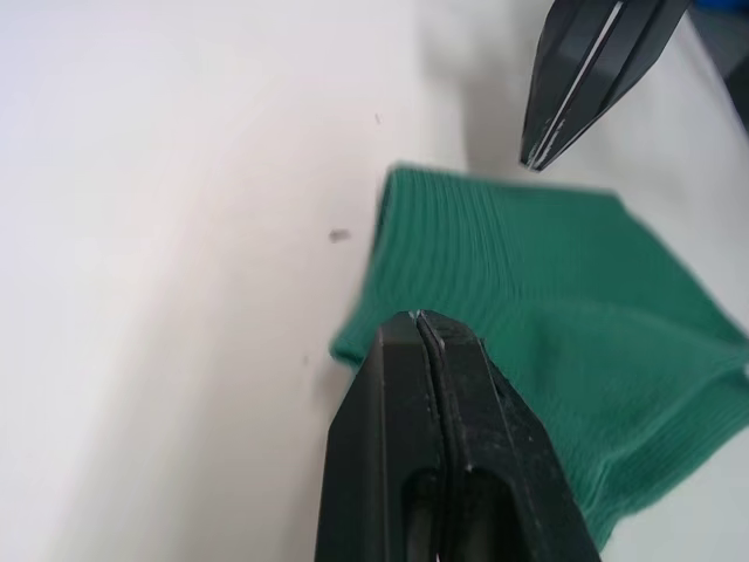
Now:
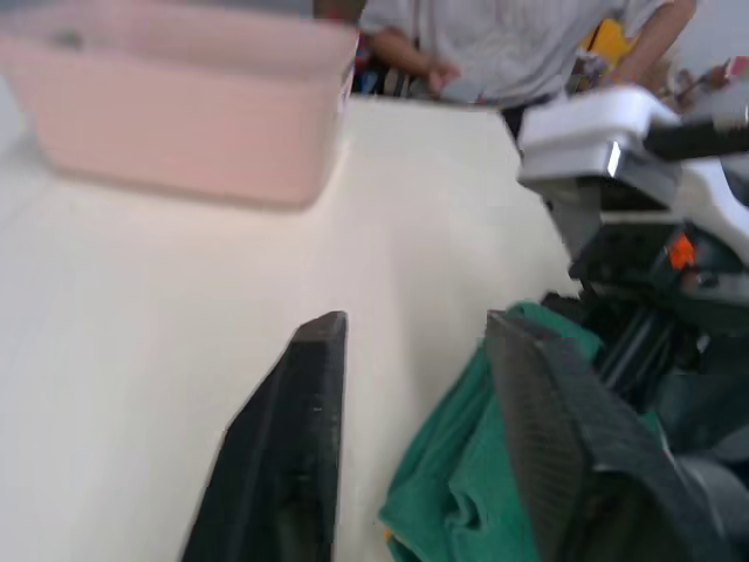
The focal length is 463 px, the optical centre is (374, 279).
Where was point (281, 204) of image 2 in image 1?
out of view
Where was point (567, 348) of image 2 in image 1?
on the gripper
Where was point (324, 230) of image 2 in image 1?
out of view
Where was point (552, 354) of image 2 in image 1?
on the gripper
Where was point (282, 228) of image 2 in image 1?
out of view
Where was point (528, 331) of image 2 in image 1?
on the gripper
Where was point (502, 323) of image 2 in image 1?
on the gripper
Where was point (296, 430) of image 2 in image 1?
on the gripper
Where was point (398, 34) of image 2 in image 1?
out of view
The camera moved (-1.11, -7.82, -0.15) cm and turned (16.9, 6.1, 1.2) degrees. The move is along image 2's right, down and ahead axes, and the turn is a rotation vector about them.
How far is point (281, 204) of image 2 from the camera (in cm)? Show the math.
Match in image 1: out of view, so can't triangulate
Depth by eye: about 35.2 cm
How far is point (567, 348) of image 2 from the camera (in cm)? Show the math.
Match in image 1: it moves with the camera, so can't triangulate
Depth by eye: about 7.6 cm
